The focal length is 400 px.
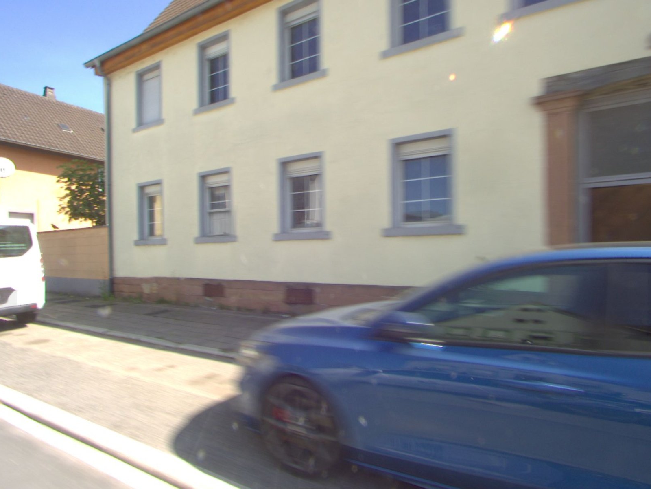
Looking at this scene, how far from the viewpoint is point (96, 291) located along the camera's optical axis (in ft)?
38.6

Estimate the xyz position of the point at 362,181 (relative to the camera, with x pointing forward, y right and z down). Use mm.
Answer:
(7317, 660, -1094)

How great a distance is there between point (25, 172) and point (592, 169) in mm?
21599

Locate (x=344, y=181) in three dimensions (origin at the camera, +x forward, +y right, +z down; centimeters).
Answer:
(752, 36, -114)

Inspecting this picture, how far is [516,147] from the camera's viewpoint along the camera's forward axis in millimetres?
6069

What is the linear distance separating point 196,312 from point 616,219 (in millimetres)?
7601

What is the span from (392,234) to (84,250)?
10210 mm

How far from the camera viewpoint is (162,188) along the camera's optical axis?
10.3m

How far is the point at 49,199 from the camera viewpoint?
742 inches

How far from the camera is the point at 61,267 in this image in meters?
13.0

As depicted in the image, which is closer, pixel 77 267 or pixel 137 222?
pixel 137 222

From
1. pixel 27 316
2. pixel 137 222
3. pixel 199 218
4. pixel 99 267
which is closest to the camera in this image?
pixel 27 316

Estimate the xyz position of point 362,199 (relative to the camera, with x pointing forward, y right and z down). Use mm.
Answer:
(7323, 658, -777)

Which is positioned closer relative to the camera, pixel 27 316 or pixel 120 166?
pixel 27 316

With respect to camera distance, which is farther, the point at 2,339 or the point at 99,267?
the point at 99,267

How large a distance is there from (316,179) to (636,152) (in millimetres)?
5031

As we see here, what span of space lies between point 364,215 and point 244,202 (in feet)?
9.60

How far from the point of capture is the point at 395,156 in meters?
7.04

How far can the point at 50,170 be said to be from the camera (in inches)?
745

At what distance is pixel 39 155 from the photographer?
18539 mm

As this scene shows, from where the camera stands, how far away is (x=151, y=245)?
413 inches

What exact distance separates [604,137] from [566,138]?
580 millimetres

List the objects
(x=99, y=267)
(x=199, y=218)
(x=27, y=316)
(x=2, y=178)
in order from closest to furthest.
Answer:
1. (x=27, y=316)
2. (x=199, y=218)
3. (x=99, y=267)
4. (x=2, y=178)
